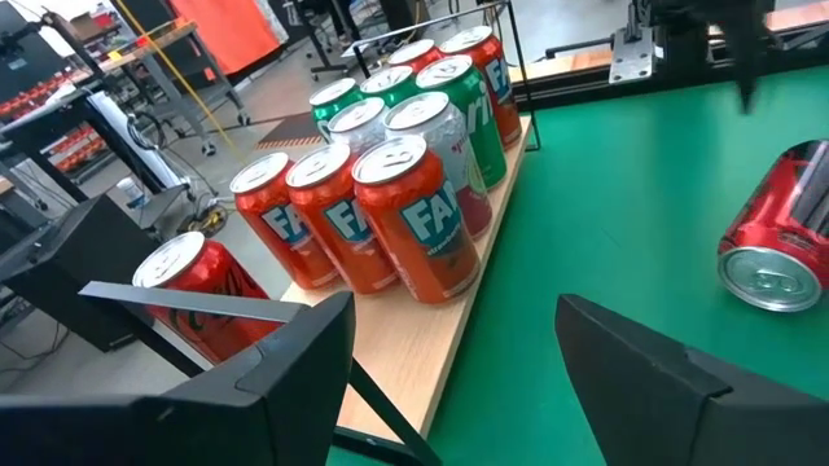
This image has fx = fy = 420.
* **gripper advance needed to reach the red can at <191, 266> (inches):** 6.1
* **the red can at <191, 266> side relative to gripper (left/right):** left
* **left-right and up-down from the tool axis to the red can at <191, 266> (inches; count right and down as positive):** [-6.3, 2.2]
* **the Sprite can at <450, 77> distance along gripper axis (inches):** 11.0
